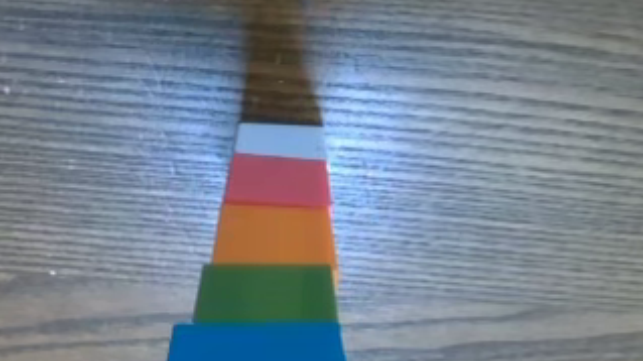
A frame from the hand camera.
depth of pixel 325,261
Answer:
approximately 13.1 cm
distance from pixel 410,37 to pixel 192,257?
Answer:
approximately 9.8 cm
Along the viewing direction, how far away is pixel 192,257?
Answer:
approximately 21.7 cm
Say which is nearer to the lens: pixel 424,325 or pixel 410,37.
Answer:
pixel 410,37
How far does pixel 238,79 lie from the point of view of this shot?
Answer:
approximately 19.3 cm
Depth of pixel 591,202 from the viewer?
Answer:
approximately 21.7 cm
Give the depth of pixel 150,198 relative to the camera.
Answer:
approximately 20.7 cm
